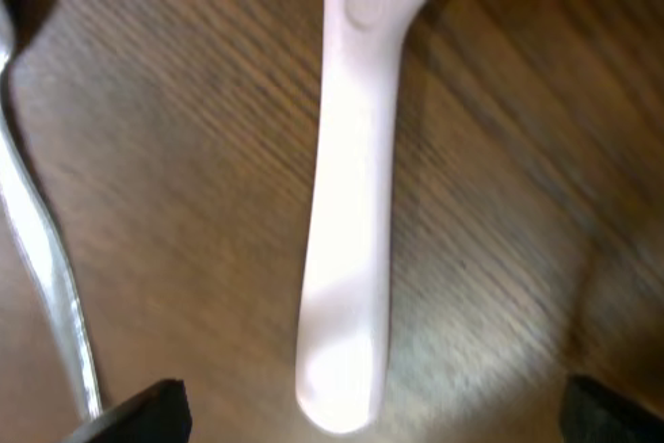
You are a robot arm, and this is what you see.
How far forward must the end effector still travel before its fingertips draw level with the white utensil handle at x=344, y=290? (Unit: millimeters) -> 9 mm.
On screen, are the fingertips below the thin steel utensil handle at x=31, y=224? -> Yep.
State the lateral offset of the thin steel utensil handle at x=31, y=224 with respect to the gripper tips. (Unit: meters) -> Left: 0.08 m.
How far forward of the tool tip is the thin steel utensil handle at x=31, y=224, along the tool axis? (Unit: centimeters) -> 2 cm.
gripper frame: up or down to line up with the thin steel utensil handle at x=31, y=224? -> Up.
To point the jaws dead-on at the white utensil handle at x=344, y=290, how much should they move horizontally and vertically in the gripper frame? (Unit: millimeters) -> Left: 6 mm and up: 23 mm.
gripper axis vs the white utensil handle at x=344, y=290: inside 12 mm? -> Nope.
